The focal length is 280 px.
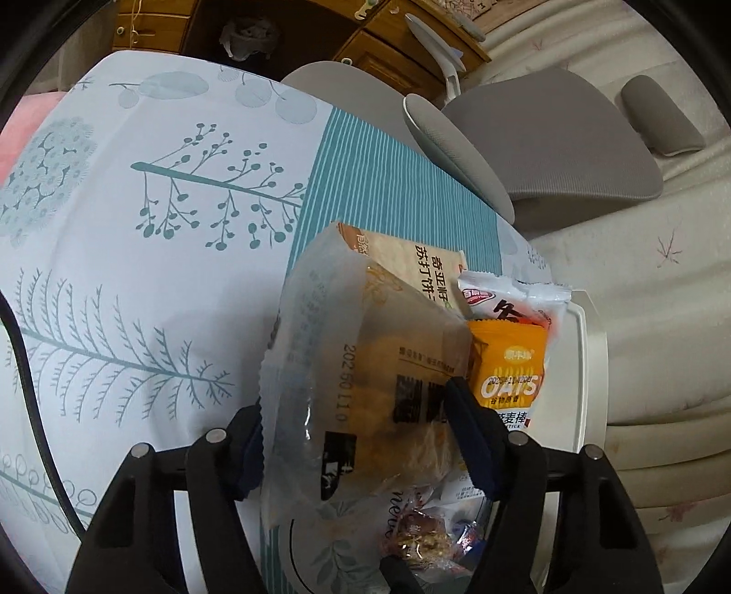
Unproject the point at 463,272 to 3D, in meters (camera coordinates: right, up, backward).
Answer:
(0.065, 0.025, -0.175)

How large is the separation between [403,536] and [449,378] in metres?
0.135

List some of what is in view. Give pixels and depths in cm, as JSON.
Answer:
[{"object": "translucent pastry packet", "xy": [366, 375], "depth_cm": 8.2}]

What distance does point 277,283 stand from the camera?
139 mm

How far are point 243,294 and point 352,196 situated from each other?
0.099 meters

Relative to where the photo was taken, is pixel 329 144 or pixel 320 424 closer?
pixel 320 424

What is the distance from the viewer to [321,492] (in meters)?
0.070

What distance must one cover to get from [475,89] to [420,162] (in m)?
0.574

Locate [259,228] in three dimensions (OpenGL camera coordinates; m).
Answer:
(-0.055, 0.043, -0.137)

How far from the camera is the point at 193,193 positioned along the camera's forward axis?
0.117 m

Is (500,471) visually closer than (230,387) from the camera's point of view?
Yes

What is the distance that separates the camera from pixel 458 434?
0.091 metres

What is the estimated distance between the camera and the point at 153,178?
0.104 metres

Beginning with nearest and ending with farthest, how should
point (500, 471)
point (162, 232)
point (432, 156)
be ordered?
1. point (500, 471)
2. point (162, 232)
3. point (432, 156)

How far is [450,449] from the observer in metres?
0.115

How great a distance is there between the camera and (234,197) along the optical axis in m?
0.131

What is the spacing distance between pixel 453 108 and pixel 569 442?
0.757 meters

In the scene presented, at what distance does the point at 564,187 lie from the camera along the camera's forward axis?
1.127 ft
